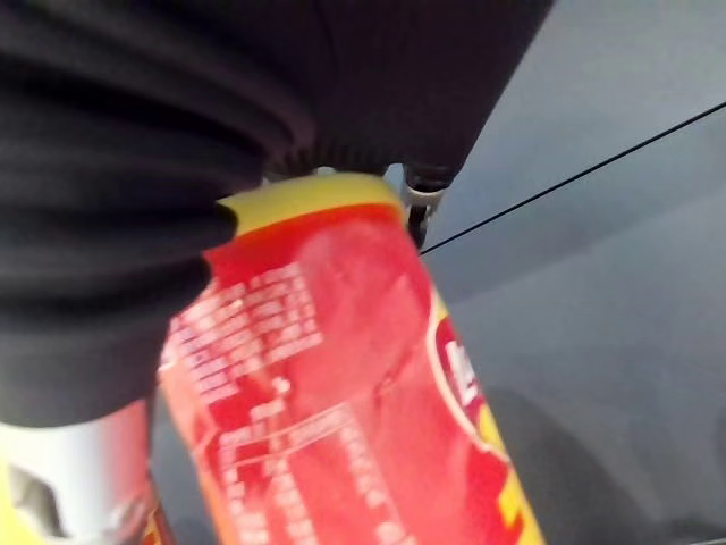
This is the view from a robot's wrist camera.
Tell me if the spot at <192, 433> is beyond 100 millimetres from the camera. (Y/N) Answer: N
Straight-line distance, the spot at <501, 350> to the spot at <192, 433>, in mm? Reply in plain English. Answer: The straight-line distance between the spot at <501, 350> and the spot at <192, 433> is 218 millimetres.
Estimate the camera's range to the spot at <548, 324>. In mm, please. Reply in plain English. Answer: In camera coordinates, the spot at <548, 324> has a depth of 234 millimetres.
Order the spot at <44, 281> and the spot at <271, 268> by distance to the camera: which is closest? Reply in plain English. Answer: Looking at the spot at <44, 281> and the spot at <271, 268>, what sits nearer the lens is the spot at <44, 281>.
Estimate how far from the lens the spot at <140, 350> is. In mm, please. Reply in plain English. Answer: The z-distance from the camera to the spot at <140, 350> is 64 millimetres.
Find the distance between the spot at <271, 397> and the camera. In mm, please. Reply in plain English. Answer: The z-distance from the camera to the spot at <271, 397> is 82 millimetres.
